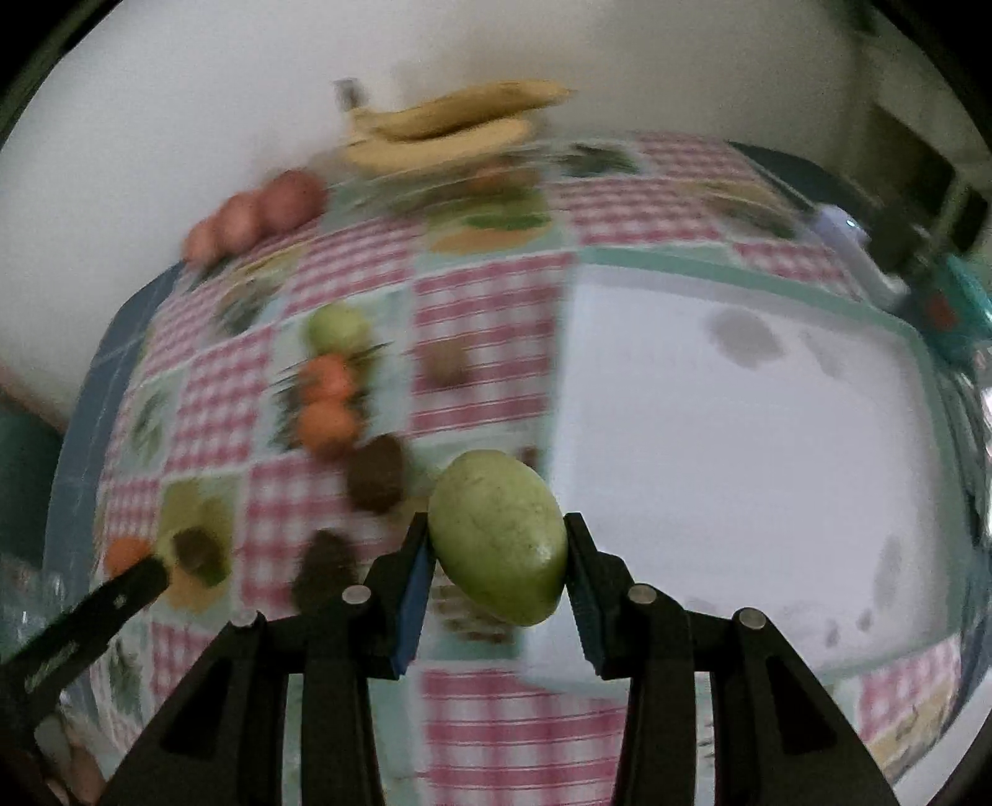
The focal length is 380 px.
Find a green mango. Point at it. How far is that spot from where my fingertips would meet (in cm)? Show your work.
Where the fingertips would meet: at (497, 530), depth ≈ 12.9 cm
Green mango: at (494, 516), depth ≈ 9.5 cm
Ahead = object depth - fingertip depth = 9.5 - 12.9 = -3.4 cm
Right of the fingertips ≈ -0.1 cm
Down from the fingertips ≈ -1.4 cm
Total distance = √(ahead² + right² + down²) = √((-3.4)² + (-0.1)² + (-1.4)²) = 3.7 cm
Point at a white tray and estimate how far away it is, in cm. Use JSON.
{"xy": [752, 438], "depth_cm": 17.4}
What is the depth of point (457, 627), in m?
0.164
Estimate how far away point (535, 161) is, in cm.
26.8
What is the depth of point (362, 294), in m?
0.266
